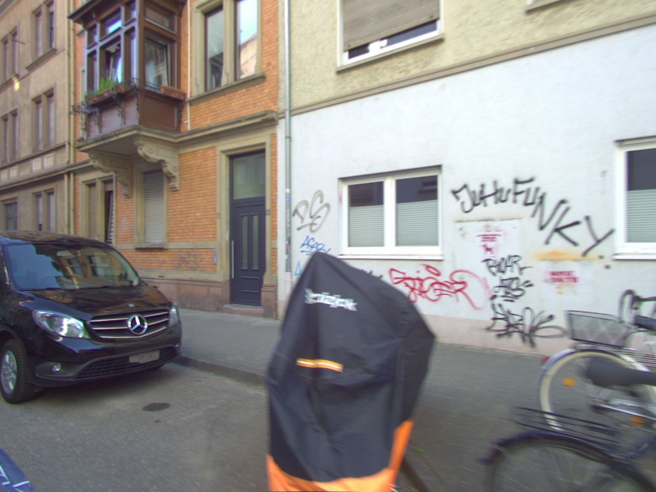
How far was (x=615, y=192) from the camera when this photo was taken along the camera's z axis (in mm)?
4939

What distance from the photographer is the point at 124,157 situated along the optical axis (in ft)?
35.2

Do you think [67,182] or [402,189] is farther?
[67,182]

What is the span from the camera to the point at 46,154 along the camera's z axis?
14.0 metres

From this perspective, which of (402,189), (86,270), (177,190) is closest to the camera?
(86,270)

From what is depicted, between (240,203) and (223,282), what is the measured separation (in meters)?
1.70

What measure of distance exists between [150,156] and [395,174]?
18.9 feet

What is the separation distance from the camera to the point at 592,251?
5089 millimetres

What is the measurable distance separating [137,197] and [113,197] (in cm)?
192

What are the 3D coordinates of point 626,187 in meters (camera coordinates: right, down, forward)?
(3.53, -0.68, 4.99)

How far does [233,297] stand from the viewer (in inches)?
347

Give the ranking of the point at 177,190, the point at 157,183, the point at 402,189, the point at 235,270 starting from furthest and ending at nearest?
the point at 402,189
the point at 157,183
the point at 177,190
the point at 235,270

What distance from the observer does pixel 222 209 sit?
8815mm

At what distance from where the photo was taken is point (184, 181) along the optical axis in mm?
9487

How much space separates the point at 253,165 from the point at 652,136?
290 inches

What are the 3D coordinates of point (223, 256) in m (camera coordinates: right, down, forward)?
(-2.28, 0.22, 8.81)

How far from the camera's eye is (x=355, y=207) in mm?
7201

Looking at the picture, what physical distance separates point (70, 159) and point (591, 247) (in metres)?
14.0

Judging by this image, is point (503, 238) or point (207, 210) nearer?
point (503, 238)

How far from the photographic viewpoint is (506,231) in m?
5.63

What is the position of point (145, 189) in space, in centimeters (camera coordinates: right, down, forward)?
(-486, -147, 1069)

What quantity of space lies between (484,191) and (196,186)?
6.34 meters
